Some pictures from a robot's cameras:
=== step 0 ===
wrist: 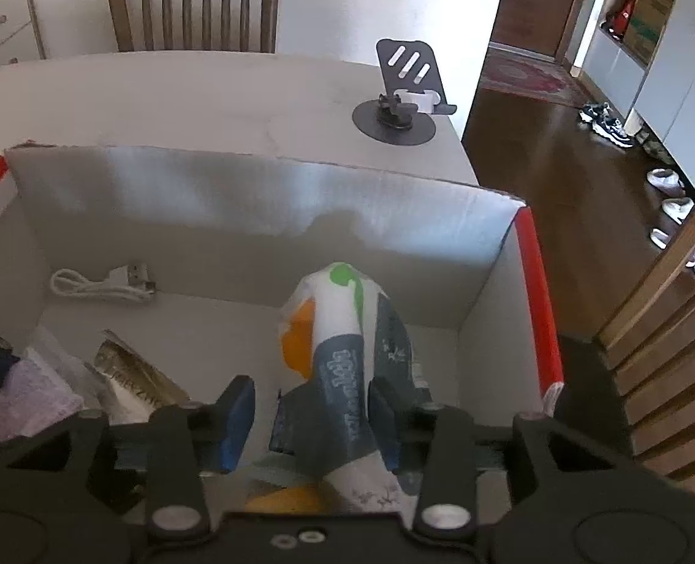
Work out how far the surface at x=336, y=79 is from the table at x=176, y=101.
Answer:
18 cm
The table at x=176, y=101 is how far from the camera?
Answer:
42 cm
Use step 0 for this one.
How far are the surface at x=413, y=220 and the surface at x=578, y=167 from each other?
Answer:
198 cm
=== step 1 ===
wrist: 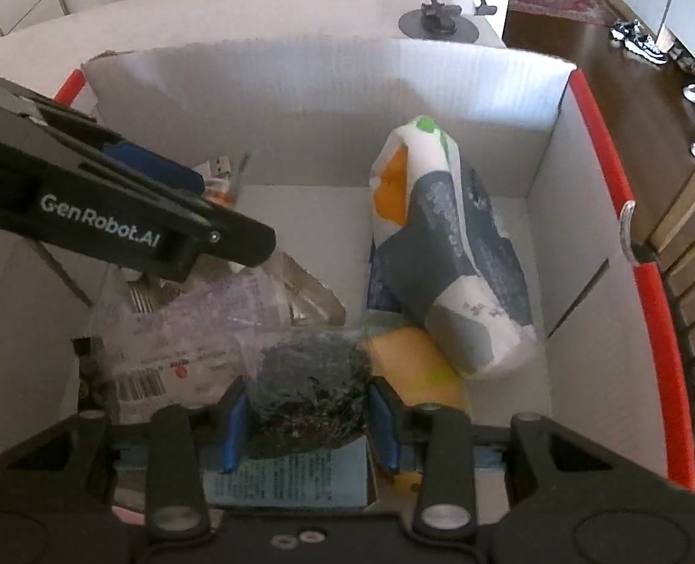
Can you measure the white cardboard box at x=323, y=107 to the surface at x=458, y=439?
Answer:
21 cm
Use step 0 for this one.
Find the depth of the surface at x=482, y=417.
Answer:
21 cm
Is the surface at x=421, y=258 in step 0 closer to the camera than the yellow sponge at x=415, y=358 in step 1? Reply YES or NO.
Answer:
NO
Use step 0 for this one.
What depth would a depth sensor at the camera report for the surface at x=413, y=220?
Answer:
22 cm
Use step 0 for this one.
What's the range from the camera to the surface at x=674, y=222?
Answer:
168 cm
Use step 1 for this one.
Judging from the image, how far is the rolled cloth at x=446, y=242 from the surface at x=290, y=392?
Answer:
8 cm
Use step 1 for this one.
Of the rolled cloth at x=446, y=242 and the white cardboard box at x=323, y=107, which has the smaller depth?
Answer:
the rolled cloth
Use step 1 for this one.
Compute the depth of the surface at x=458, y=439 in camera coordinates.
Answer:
8 cm
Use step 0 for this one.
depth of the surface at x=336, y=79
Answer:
48 cm
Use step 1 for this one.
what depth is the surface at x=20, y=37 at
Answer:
48 cm
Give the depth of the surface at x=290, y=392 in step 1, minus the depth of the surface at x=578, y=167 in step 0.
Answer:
-171 cm
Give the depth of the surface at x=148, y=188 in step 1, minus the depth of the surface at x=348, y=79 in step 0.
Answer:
-36 cm
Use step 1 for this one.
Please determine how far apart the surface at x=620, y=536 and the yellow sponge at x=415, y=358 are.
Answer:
14 cm
